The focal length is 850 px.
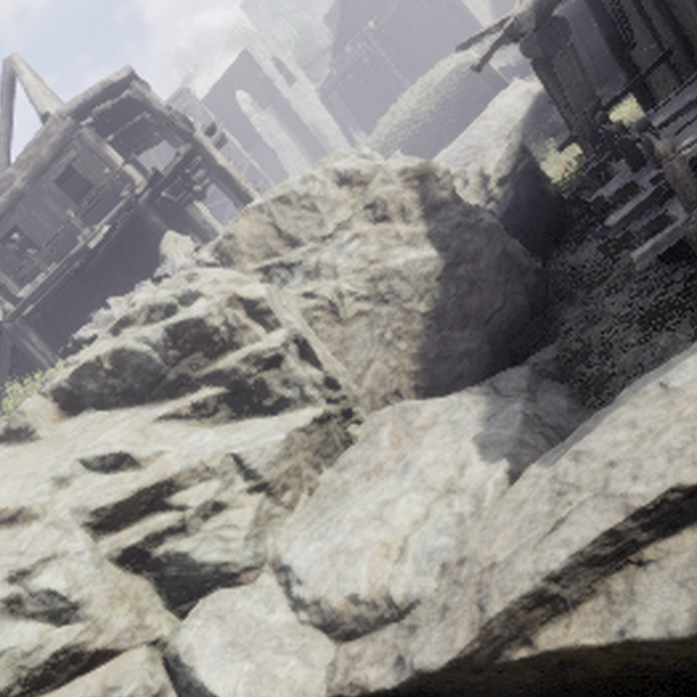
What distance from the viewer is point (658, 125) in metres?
14.6

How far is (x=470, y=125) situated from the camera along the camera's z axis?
3880cm

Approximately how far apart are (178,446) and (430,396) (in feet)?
19.3

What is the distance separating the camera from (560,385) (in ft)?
49.0

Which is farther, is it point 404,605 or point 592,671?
point 404,605

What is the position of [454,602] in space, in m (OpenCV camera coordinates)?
(1.06, 2.57, 8.34)

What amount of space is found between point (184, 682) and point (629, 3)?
18239mm

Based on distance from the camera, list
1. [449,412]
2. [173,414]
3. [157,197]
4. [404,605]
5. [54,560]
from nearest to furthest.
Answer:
[404,605] → [54,560] → [173,414] → [449,412] → [157,197]

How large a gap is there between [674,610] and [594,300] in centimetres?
1162

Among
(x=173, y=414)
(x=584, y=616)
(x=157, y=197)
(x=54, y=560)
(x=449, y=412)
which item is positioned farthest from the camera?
(x=157, y=197)

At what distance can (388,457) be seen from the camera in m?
13.0

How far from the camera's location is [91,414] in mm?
13549

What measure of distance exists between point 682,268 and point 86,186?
22.0 m

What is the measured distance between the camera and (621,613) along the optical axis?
6.98 metres

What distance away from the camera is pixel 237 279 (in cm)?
1438

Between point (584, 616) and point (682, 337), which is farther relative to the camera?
point (682, 337)

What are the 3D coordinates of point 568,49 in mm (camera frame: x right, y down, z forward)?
(3535, -4732, 16210)

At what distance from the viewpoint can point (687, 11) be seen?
670 inches

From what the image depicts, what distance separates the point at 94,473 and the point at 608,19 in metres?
19.3

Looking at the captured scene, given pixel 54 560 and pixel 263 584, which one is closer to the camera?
pixel 54 560

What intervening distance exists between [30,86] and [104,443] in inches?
719

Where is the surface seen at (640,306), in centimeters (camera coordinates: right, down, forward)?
(499, -55, 1605)

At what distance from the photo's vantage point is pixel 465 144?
37636mm
